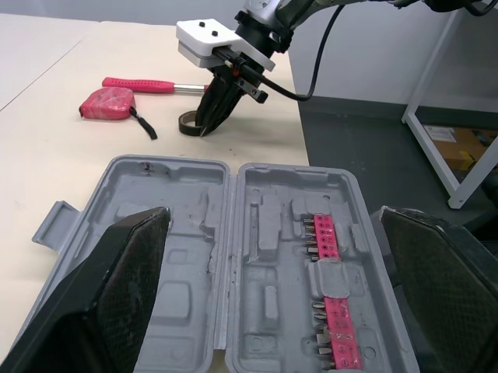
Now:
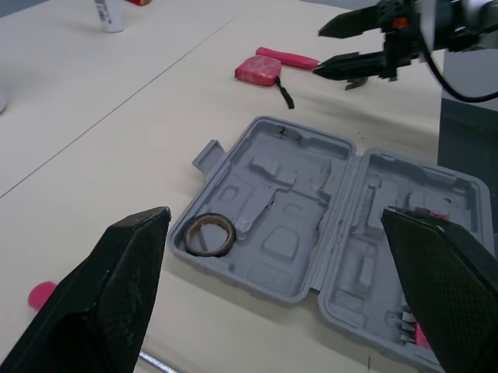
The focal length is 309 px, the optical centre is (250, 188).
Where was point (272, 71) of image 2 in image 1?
[124, 102]
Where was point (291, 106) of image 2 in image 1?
[153, 137]
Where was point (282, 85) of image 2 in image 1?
[139, 115]
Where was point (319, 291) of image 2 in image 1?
[225, 350]
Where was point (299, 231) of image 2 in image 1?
[190, 281]
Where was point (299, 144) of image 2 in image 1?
[170, 178]
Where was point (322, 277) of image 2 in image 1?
[225, 331]
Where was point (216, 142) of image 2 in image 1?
[63, 203]
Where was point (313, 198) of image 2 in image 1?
[197, 236]
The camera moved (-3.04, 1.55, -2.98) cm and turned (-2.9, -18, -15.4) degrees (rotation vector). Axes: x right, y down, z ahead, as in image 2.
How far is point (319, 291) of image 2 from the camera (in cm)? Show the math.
Same point in image 1: (225, 350)
Lens distortion: small
Without the rotation = (225, 350) rotated by (2.9, 18, 15.4) degrees = (282, 332)
Parallax in y = 332 - 291 = 41 px
Pixels from centre = 332 - 188 = 144 px
Depth = (focal length * move down - pixels from centre * move ahead) / parallax = (309 * 1.55 - 144 * (-2.98)) / 41 = (478.95 - (-429.12)) / 41 = 908.07 / 41 = 22.1 cm
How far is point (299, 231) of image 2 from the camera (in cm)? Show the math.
Same point in image 1: (190, 281)
Lens distortion: small
Without the rotation = (190, 281) rotated by (2.9, 18, 15.4) degrees = (267, 257)
Parallax in x = 267 - 299 = -32 px
Pixels from centre = 267 - 250 = 17 px
Depth = (focal length * move right - pixels from centre * move ahead) / parallax = (309 * (-3.04) - 17 * (-2.98)) / (-32) = (-939.36 - (-50.66)) / (-32) = -888.7 / (-32) = 27.8 cm
